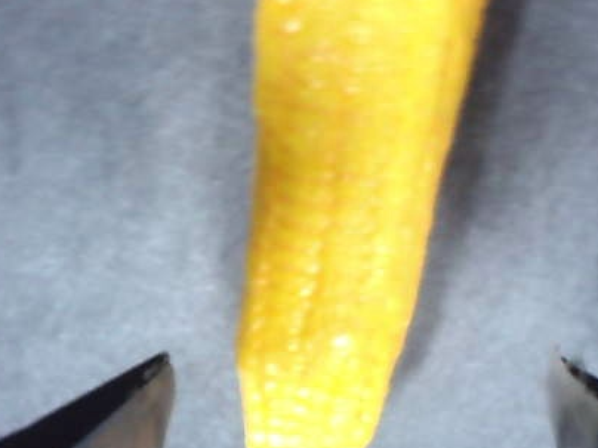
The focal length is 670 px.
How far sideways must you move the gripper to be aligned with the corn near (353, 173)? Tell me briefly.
Close to 0.3 cm to the left.
